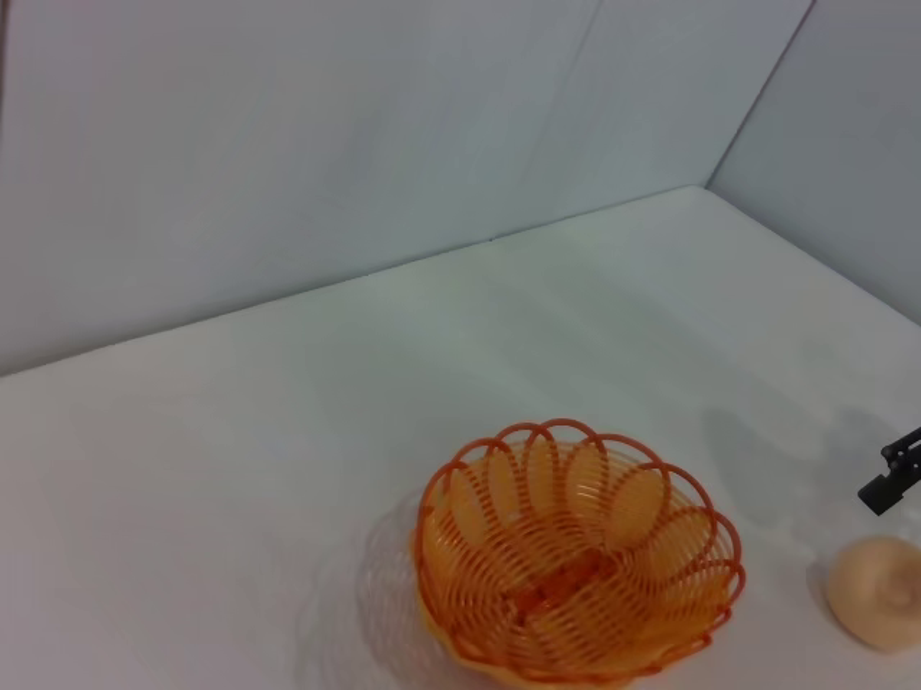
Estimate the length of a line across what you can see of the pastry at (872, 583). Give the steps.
Actual span ≈ 6.0 cm
Edge pixels: (872, 536), (872, 649)
Span in the image = 649 − 536 = 113 px
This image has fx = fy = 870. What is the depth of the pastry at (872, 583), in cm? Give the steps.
Distance from the camera = focal length × actual span ÷ span in the image = 870 × 6.0 ÷ 113 = 46.2 cm
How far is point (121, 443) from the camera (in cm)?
41.4
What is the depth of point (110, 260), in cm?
43.2
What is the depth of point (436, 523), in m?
0.427
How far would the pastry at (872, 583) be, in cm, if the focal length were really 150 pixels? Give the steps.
Distance from the camera = focal length × actual span ÷ span in the image = 150 × 6.0 ÷ 113 = 8.0 cm
